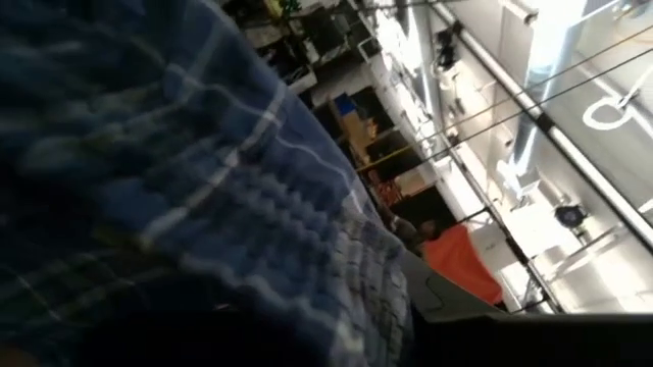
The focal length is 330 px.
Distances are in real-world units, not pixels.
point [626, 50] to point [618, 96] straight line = 0.4 m
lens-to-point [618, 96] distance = 2.5 m
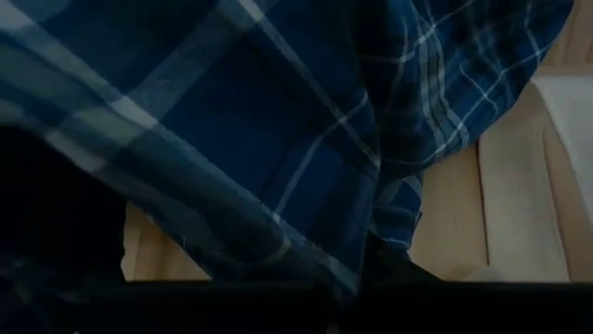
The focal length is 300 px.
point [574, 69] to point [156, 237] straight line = 0.3 m
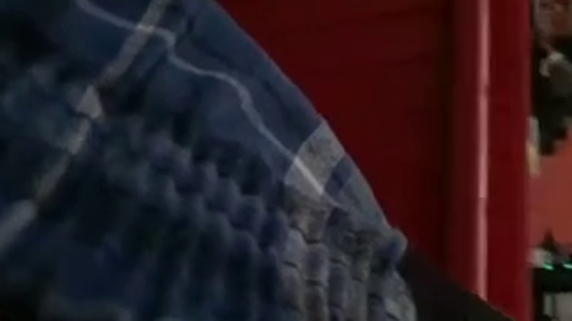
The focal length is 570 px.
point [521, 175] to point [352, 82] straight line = 0.4 m
